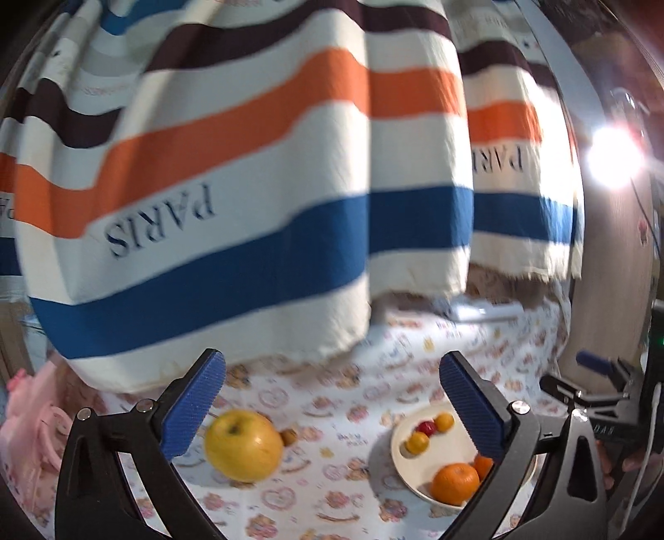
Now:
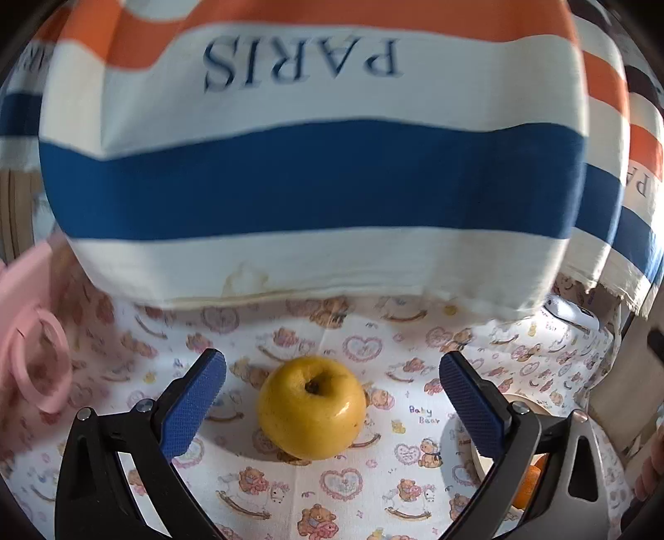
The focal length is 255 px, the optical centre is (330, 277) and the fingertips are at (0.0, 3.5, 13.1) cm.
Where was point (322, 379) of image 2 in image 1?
[237, 424]
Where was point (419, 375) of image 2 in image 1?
[334, 408]
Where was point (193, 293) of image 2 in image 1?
[144, 380]
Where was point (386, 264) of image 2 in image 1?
[242, 342]
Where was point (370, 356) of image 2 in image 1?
[282, 402]
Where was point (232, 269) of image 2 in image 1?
[160, 362]
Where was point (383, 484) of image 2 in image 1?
[314, 496]
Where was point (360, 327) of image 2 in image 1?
[264, 383]
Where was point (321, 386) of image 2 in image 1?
[237, 429]
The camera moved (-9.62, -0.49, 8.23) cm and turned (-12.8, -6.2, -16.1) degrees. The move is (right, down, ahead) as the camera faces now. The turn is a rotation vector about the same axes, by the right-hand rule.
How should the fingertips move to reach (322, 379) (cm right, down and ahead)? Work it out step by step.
Match in image 1: (237, 424)
Lens distortion: too large to triangulate
Depth by eye ≈ 17.5 cm
Right of the camera ≈ -0.6 cm
Down from the camera ≈ 7.4 cm
From the fingertips = (right, down, depth) − fingertips = (-0.6, 7.4, 17.5) − (0.0, 3.5, 13.1) = (-0.6, 3.9, 4.4) cm
Would closing now pinch that exact spot? no
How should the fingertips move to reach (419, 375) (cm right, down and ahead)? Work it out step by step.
Match in image 1: (334, 408)
Lens distortion: too large to triangulate
Depth by eye ≈ 25.0 cm
Right of the camera ≈ 9.7 cm
Down from the camera ≈ 10.6 cm
From the fingertips = (right, down, depth) − fingertips = (9.7, 10.6, 25.0) − (0.0, 3.5, 13.1) = (9.7, 7.1, 11.9) cm
Would closing now pinch that exact spot? no
